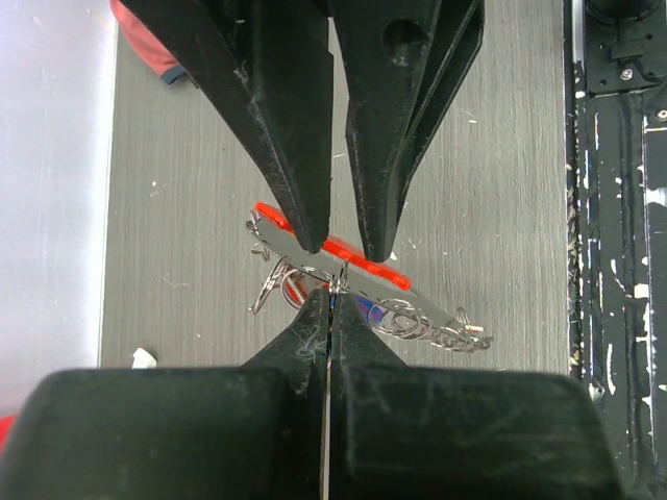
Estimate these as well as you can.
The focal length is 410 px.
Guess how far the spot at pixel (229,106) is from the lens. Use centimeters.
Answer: Its depth is about 10 cm.
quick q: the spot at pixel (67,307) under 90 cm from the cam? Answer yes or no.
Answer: yes
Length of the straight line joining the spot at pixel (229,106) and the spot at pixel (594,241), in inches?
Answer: Best guess: 17 in.
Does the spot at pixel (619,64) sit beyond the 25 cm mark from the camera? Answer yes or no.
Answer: yes
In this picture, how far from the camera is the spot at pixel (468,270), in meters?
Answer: Close to 0.47 m.
